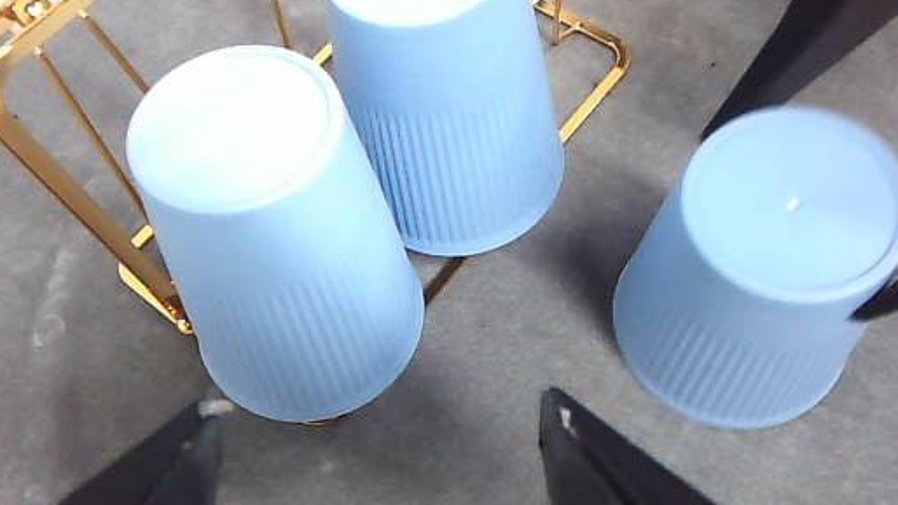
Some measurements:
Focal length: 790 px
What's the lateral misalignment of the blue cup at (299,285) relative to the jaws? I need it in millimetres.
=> 23 millimetres left.
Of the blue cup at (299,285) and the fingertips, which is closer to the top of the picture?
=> The blue cup at (299,285).
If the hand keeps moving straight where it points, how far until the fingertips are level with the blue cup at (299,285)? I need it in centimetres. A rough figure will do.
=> Approx. 9 centimetres.
